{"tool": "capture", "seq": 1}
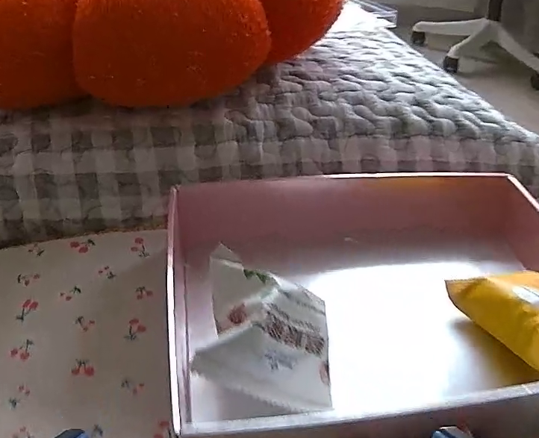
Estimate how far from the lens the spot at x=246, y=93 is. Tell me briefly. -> It's roughly 17.3 inches from the lens.
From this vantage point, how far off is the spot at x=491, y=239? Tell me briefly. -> It's roughly 15.7 inches from the lens.
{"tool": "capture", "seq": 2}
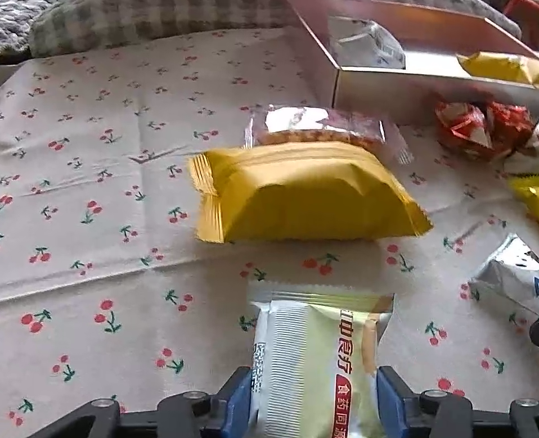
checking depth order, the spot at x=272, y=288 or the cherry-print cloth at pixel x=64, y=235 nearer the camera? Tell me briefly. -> the spot at x=272, y=288
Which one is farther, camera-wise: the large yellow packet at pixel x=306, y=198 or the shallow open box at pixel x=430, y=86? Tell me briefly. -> The shallow open box is farther.
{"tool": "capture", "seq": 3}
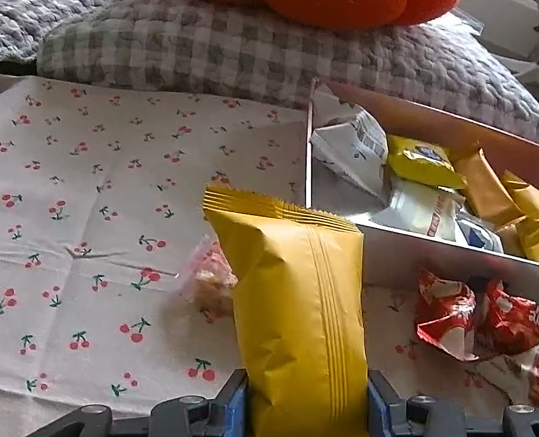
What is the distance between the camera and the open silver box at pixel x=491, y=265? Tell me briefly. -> 9.7 inches from the camera.
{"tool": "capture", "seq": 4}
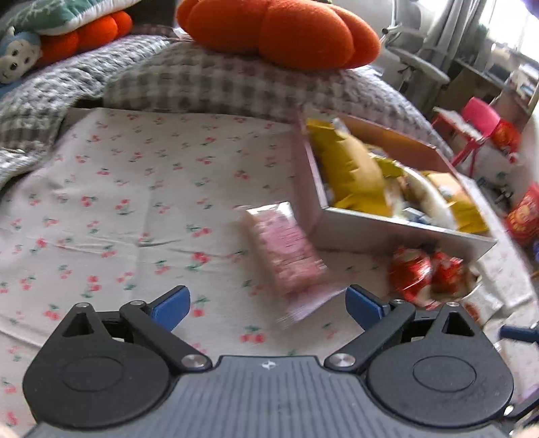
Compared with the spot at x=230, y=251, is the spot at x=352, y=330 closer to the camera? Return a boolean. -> True
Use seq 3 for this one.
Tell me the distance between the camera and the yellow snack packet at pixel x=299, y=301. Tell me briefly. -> Roughly 5.3 inches from the viewpoint.
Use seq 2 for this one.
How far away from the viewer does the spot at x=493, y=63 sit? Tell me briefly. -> It's about 13.6 inches away.
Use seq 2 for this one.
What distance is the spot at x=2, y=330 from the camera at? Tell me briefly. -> Roughly 7.1 inches.
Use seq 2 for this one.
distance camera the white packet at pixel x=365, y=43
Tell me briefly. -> It's roughly 11.7 inches from the lens.
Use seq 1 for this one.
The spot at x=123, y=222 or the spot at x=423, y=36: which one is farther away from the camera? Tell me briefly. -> The spot at x=423, y=36, I'd say.
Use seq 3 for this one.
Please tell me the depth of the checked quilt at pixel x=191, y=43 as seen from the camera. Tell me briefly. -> Depth: 15.9 inches.
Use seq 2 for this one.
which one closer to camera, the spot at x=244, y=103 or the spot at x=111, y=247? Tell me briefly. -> The spot at x=111, y=247.
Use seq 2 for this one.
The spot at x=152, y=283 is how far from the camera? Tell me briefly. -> It's 8.0 inches away.
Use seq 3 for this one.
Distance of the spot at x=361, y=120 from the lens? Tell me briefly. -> About 12.6 inches.
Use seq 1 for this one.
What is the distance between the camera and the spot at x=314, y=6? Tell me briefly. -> About 16.3 inches.
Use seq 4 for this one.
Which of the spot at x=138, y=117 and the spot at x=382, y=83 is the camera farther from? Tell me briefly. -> The more distant is the spot at x=382, y=83.
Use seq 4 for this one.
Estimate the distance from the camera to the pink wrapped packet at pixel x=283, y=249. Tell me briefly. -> Approximately 6.8 inches.
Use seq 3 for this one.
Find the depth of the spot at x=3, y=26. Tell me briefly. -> The camera is 16.0 inches from the spot at x=3, y=26.
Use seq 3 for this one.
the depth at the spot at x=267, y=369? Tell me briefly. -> It's 4.9 inches away.
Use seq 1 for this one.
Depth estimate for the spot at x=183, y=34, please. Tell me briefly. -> Around 14.1 inches.
